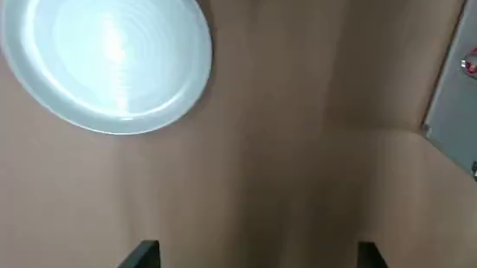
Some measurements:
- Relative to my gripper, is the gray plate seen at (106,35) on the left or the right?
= left
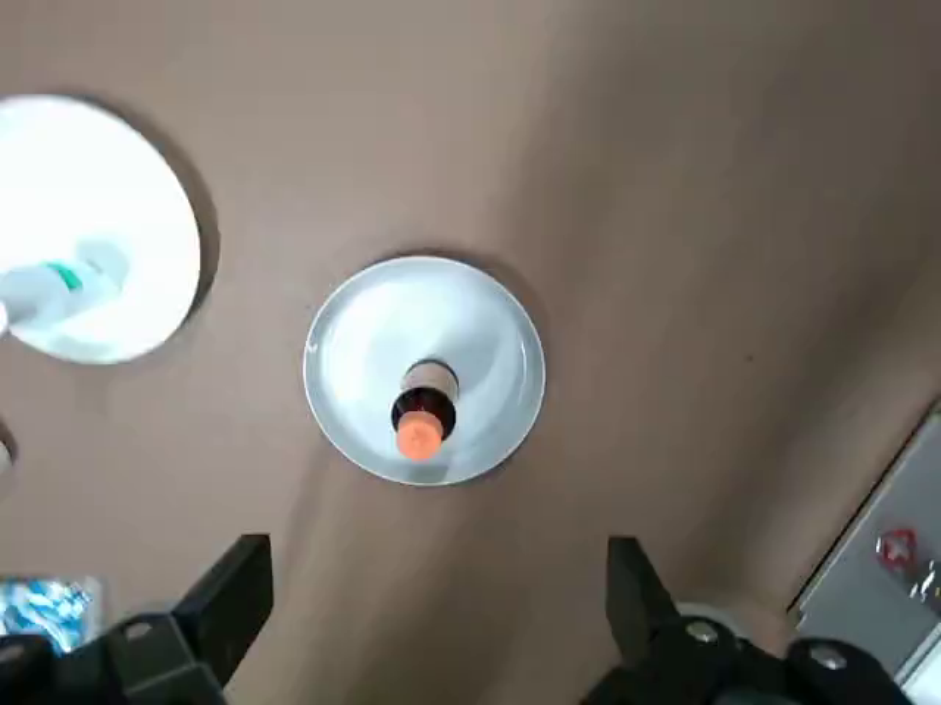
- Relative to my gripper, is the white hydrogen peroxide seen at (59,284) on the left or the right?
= left
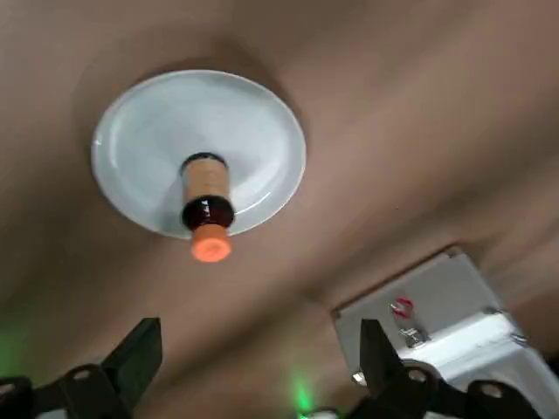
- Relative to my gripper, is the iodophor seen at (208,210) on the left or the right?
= left
